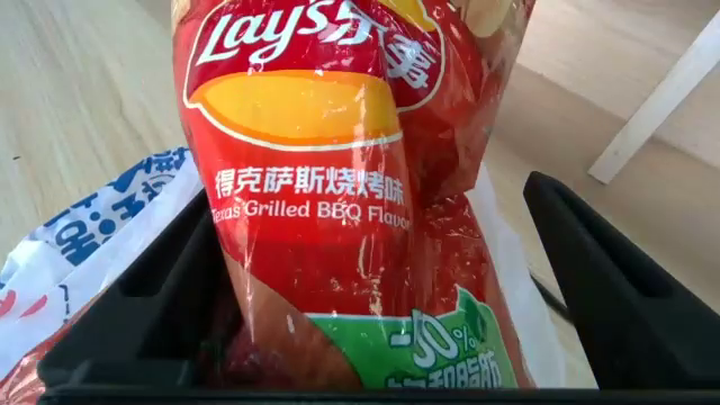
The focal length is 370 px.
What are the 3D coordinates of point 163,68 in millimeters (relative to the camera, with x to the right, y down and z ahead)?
(-199, -137, 372)

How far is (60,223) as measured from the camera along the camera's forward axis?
0.659ft

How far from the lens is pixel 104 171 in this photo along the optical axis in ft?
0.900

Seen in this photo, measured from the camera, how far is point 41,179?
0.262 meters

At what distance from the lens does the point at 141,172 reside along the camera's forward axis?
0.746 feet

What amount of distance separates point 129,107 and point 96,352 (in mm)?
327

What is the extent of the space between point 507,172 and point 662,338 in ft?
0.940

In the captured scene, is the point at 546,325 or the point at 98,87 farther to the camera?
the point at 98,87

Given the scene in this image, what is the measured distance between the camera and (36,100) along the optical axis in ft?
1.034

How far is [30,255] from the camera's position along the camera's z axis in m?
0.187

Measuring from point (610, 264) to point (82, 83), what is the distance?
0.423 meters

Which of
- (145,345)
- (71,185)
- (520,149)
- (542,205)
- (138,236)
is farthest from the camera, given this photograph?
(520,149)

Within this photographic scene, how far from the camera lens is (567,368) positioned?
0.225 metres

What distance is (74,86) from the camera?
1.098ft

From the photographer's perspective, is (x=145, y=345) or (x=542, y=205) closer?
(x=145, y=345)

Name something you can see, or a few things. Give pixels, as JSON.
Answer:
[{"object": "chips bag", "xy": [338, 214]}]

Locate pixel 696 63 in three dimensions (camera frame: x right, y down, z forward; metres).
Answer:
(0.211, -0.086, 0.227)

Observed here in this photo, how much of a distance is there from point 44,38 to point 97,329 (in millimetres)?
460
